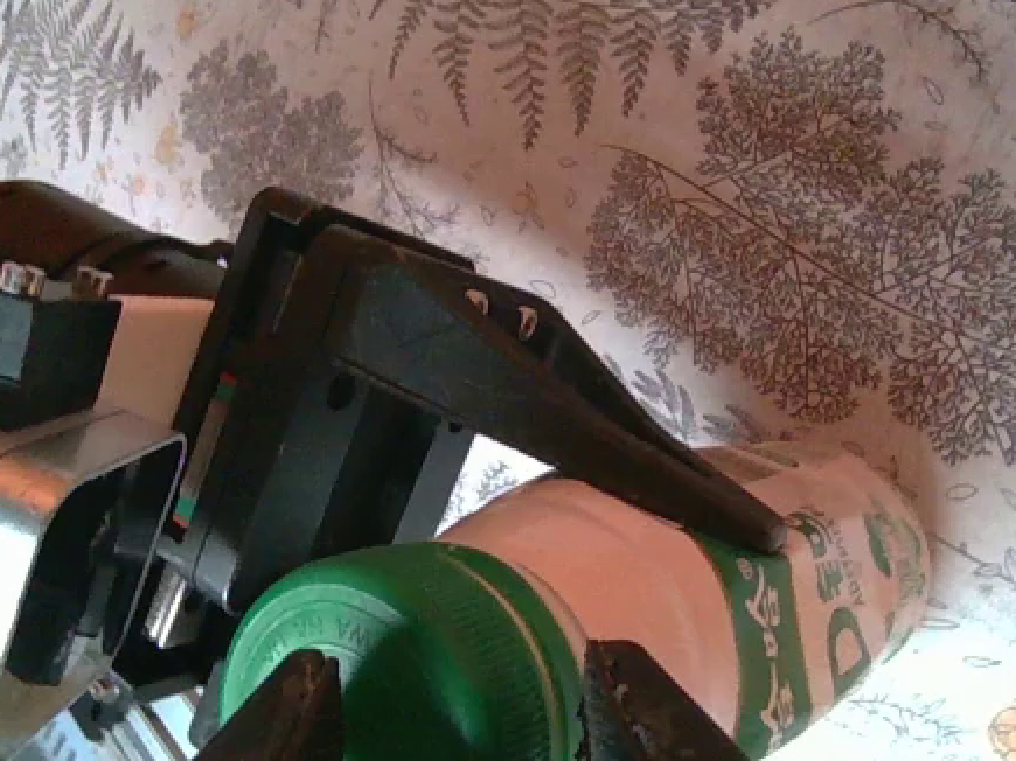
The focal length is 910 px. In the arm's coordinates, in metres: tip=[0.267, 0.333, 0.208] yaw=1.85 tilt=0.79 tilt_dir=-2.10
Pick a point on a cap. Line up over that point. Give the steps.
Cap: pixel (442, 750)
Going straight down, the gripper lands at: (464, 688)
Gap right in the image ≈ 0.001 m
Gap up in the image ≈ -0.004 m
Image right, in the arm's axes = (cos(yaw), sin(yaw)) = (cos(1.85), sin(1.85)) = (-0.276, 0.961)
Image up, in the arm's axes = (-sin(yaw), cos(yaw)) = (-0.961, -0.276)
Move = gap right * image right + gap up * image up = 0.001 * (-0.276, 0.961) + (-0.004) * (-0.961, -0.276) = (0.004, 0.002) m
New position = tip + move = (0.267, 0.333) + (0.004, 0.002) = (0.271, 0.335) m
Distance to move = sqrt(0.004^2 + 0.002^2) = 0.004 m
Lined up before moving (within 0.02 m)? 0.004 < 0.02, so yes
